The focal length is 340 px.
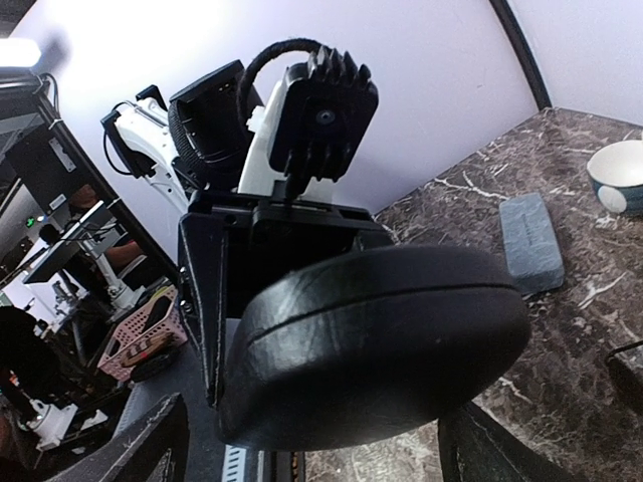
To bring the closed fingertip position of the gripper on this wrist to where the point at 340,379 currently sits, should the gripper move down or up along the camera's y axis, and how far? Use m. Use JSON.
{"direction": "up", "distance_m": 0.032}

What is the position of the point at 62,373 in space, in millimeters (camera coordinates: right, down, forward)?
(-2019, 1064, 2151)

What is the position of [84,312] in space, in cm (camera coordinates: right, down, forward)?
(-212.6, 66.5, 270.4)

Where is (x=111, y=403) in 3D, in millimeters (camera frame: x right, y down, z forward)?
(-503, 404, 697)

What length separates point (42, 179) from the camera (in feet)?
2.400

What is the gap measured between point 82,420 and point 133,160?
73.0 centimetres

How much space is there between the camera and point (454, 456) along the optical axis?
8.2 cm

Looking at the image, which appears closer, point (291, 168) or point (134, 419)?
point (291, 168)

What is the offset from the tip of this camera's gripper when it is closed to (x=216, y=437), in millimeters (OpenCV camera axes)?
(-140, 235, 343)

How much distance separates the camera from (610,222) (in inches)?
12.60

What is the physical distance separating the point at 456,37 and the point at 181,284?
0.779 m

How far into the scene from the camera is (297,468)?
13.03 inches

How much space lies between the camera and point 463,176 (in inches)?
25.21

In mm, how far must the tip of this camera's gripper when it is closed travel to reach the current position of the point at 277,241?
94

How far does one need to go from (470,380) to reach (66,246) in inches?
41.21

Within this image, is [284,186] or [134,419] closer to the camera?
[284,186]

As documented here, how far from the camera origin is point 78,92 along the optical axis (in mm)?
618

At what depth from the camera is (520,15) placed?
563 mm

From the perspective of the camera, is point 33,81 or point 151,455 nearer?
point 151,455

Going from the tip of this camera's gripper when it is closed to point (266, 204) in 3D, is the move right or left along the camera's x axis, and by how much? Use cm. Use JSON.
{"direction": "left", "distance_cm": 2.3}

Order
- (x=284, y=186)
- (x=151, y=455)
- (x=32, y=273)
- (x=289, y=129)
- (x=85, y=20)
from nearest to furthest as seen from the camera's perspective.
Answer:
(x=151, y=455) → (x=289, y=129) → (x=284, y=186) → (x=85, y=20) → (x=32, y=273)

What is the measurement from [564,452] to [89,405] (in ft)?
3.341

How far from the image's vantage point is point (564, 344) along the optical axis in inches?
10.35

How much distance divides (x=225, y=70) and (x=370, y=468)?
36.1 cm

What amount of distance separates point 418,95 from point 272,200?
2.108ft

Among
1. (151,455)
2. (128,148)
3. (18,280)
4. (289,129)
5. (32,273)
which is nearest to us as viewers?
(151,455)

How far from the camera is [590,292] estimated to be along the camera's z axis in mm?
281
